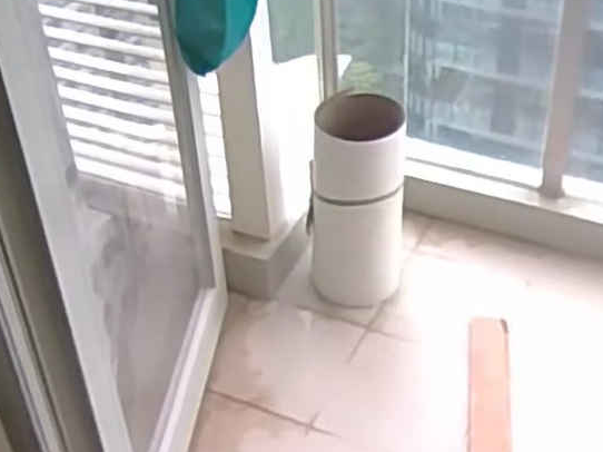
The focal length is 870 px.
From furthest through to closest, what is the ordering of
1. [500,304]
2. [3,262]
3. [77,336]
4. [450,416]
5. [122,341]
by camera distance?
[500,304], [450,416], [122,341], [77,336], [3,262]

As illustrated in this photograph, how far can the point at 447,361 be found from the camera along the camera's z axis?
189.6 cm

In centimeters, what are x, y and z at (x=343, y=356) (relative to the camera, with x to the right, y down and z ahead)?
(9.4, 28.8, 196.8)

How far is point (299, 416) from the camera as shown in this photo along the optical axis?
184.6 cm

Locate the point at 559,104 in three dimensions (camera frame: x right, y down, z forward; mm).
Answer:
(628, -296, 2085)

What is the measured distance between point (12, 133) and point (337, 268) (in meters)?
1.153

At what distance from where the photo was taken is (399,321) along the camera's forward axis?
2000mm

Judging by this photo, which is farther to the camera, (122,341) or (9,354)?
(122,341)

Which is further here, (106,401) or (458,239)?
(458,239)

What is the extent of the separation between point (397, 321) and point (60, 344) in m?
0.983

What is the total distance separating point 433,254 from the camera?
218.9cm

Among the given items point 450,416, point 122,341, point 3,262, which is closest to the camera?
point 3,262

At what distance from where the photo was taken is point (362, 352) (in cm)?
196.6

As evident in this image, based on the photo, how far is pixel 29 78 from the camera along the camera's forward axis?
3.138 ft

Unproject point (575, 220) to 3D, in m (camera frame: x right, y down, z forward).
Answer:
(0.667, -0.012, 2.099)

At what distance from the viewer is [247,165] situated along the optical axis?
6.567 ft

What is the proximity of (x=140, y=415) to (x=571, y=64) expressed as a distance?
1.264 m

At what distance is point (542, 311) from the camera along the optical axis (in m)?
2.010

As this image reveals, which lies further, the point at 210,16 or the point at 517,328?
the point at 517,328

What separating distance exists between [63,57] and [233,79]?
0.362m

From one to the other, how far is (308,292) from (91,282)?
0.965 m

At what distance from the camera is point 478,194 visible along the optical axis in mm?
2122

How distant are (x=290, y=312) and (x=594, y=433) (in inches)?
28.48
